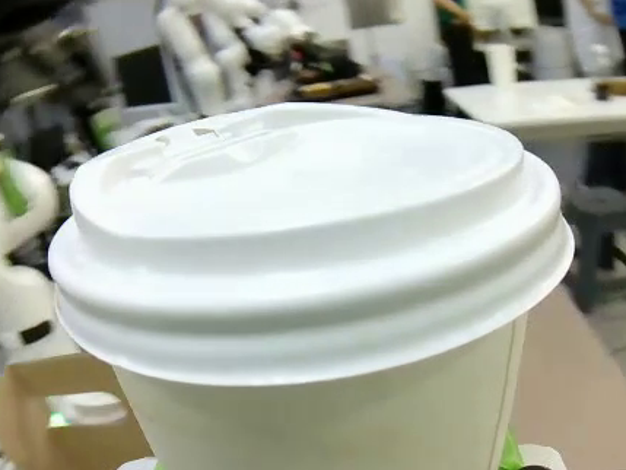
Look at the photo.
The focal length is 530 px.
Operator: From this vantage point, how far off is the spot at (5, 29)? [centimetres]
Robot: I'd estimate 25.4 cm.
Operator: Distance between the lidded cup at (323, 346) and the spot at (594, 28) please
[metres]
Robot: roughly 3.049 m
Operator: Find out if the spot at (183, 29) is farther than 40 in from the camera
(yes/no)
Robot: yes
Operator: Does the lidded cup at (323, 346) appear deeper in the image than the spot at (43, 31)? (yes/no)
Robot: no
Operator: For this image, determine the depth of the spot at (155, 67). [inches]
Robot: The spot at (155, 67) sits about 112.7 in away.
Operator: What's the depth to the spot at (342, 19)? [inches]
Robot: Its depth is about 229.9 in.
